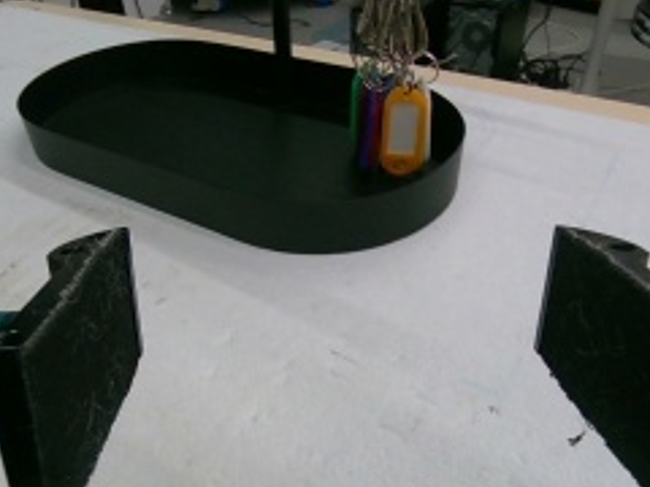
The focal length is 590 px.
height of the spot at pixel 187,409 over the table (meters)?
approximately 0.000 m
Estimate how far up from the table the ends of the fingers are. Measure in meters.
approximately 0.094 m
